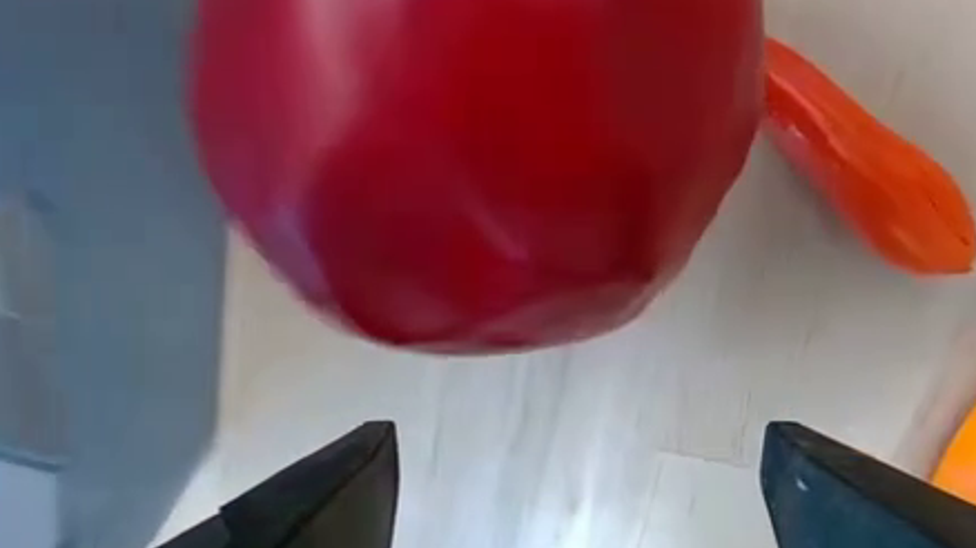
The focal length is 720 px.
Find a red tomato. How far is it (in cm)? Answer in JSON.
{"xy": [477, 130], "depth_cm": 6.8}
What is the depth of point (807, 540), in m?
0.092
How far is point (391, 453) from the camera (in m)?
0.100
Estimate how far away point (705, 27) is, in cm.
7.3
